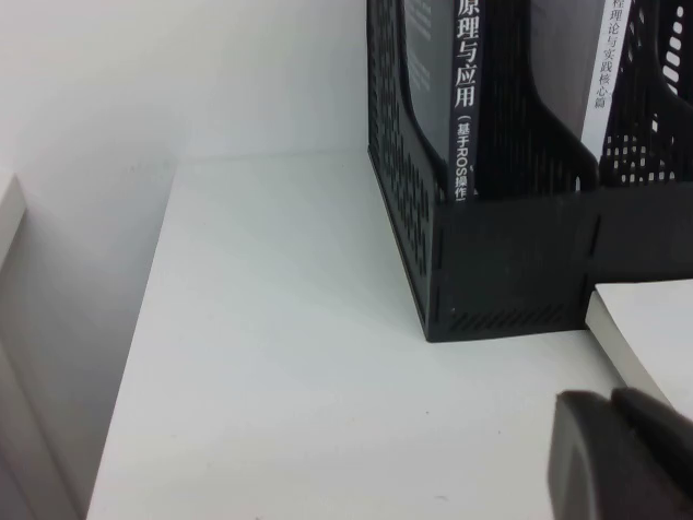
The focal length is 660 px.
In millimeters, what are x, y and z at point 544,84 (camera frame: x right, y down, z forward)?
(127, -112, 427)

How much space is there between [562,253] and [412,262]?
0.100 metres

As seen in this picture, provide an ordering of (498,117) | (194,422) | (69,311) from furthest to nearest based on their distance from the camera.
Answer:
(69,311) → (498,117) → (194,422)

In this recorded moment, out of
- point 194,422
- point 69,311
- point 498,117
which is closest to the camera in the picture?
point 194,422

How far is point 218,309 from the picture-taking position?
0.440m

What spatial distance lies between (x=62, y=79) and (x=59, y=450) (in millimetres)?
482

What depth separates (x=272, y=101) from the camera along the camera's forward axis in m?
0.613

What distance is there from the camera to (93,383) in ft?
2.540

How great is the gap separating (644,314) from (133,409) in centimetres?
28.6

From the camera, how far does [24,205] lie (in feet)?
2.088

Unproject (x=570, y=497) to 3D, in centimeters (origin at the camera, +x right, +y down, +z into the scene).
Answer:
(3.4, 3.6, 10.2)

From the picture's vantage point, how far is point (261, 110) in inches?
24.30

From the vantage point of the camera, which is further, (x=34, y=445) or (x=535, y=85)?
(x=34, y=445)

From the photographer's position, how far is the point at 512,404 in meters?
0.357

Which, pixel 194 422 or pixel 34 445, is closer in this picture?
pixel 194 422

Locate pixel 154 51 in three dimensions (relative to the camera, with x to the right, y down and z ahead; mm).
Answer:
(-166, -180, 576)

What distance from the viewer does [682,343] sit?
1.128ft

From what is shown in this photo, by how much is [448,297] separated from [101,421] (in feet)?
1.915

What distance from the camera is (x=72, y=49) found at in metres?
0.565

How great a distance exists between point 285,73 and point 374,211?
16.1 centimetres

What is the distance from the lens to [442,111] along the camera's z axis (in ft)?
1.143

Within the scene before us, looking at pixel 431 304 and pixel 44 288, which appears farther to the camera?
pixel 44 288

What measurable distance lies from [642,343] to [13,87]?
0.533m
